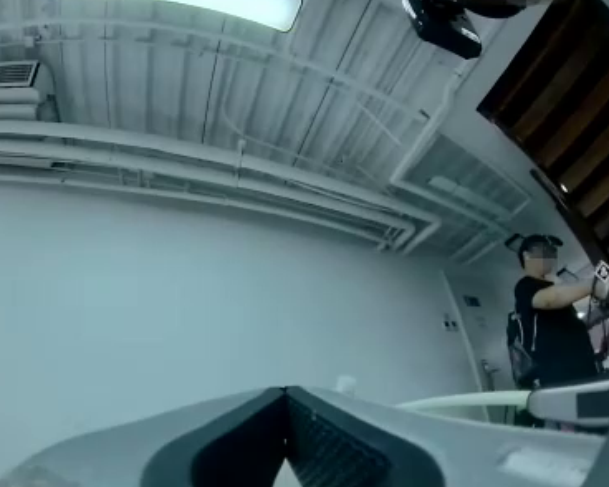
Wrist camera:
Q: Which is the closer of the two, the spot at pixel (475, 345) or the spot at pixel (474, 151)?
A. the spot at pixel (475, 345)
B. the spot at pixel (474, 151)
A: B
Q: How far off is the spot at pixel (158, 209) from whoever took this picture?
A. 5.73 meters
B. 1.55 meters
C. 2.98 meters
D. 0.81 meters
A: B
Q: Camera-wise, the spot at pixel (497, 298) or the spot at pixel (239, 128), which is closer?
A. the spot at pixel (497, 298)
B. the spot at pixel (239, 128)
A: B
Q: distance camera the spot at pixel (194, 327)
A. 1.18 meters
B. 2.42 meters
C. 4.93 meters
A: A
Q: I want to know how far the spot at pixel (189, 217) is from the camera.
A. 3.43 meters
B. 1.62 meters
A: B
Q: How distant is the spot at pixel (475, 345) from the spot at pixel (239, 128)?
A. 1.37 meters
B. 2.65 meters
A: B
